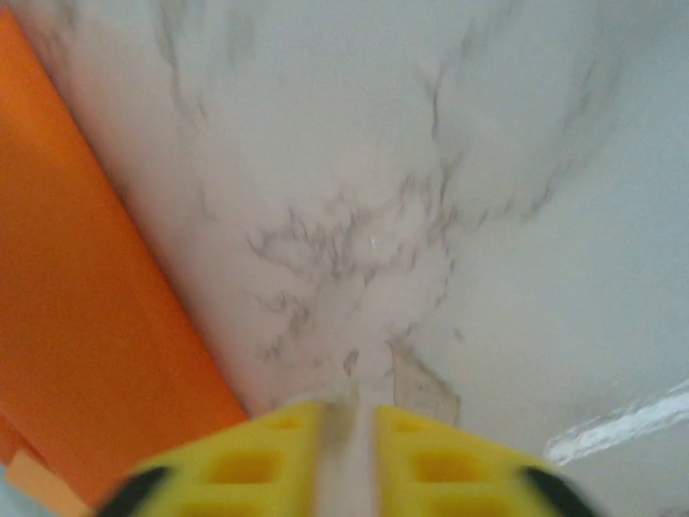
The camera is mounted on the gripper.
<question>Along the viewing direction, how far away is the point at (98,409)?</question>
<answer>Approximately 15.3 cm.</answer>
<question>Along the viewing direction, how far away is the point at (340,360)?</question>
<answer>Approximately 17.0 cm.</answer>
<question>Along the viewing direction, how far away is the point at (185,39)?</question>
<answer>Approximately 14.9 cm.</answer>
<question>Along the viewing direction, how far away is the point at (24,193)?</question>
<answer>Approximately 15.5 cm.</answer>
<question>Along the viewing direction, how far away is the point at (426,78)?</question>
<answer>Approximately 11.2 cm.</answer>
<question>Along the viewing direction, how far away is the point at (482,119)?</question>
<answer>Approximately 10.9 cm.</answer>
